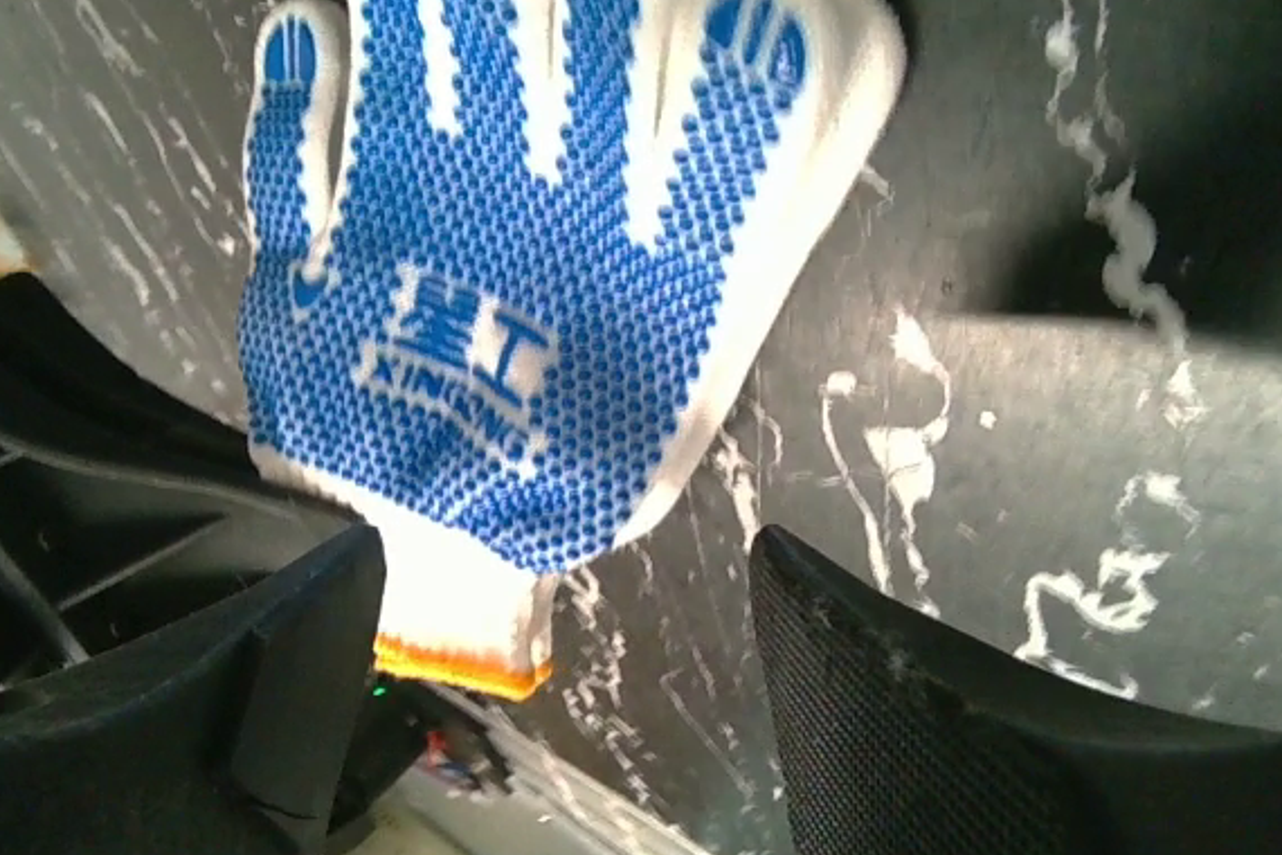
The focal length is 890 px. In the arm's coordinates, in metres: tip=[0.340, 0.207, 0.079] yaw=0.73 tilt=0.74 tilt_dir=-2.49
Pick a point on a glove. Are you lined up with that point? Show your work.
Glove: pixel (617, 102)
Going straight down, the gripper lands at: (748, 383)
Gap right in the picture ≈ -0.028 m
Gap up in the picture ≈ 0.052 m
Picture right, in the arm's axes = (cos(yaw), sin(yaw)) = (cos(0.73), sin(0.73)) = (0.745, 0.667)
Picture up, in the arm's axes = (-sin(yaw), cos(yaw)) = (-0.667, 0.745)
Move = gap right · picture right + gap up · picture up = -0.028 · (0.745, 0.667) + 0.052 · (-0.667, 0.745) = (-0.056, 0.020) m
New position = tip + move = (0.340, 0.207) + (-0.056, 0.020) = (0.284, 0.227) m
Length of the move = √((-0.056)² + 0.020²) = 0.059 m
Lined up (within 0.02 m)? 0.059 ≥ 0.02, so no
